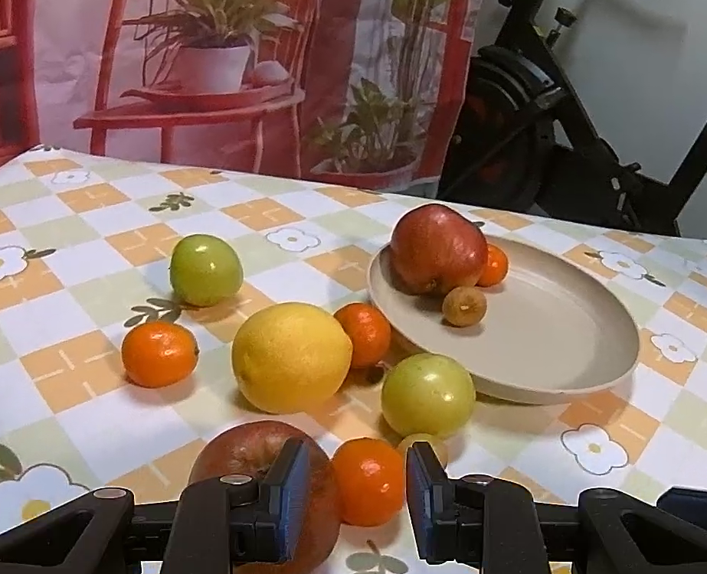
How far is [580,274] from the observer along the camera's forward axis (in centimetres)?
43.5

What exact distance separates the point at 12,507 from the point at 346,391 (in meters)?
0.188

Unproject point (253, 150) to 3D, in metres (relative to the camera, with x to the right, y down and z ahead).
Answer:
(-0.190, -0.261, 1.061)

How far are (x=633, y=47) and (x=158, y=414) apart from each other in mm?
1582

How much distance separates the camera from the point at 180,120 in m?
0.918

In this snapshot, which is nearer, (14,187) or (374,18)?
(14,187)

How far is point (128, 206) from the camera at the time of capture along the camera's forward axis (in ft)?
1.565

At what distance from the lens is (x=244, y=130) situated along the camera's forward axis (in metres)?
1.023

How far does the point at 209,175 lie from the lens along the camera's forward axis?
56.4cm

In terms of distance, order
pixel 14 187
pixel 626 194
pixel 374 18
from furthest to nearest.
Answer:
pixel 626 194, pixel 374 18, pixel 14 187

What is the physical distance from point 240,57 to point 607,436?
0.869 meters

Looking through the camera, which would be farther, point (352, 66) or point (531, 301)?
point (352, 66)

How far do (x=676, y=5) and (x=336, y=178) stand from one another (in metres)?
1.052

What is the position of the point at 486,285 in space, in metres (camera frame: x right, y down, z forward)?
(0.101, -0.001, 0.433)

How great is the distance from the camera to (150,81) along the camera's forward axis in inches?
33.22

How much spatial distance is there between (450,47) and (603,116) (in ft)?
1.743

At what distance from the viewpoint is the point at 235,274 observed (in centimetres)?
35.9

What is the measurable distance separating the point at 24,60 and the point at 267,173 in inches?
21.19

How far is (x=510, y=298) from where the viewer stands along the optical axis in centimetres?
42.4

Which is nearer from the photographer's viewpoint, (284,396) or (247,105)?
(284,396)

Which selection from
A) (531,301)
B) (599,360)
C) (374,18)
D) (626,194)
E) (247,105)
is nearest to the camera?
(599,360)

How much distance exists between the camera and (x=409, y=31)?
1.181m

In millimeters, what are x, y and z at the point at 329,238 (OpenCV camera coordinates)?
(-20, -41, 478)
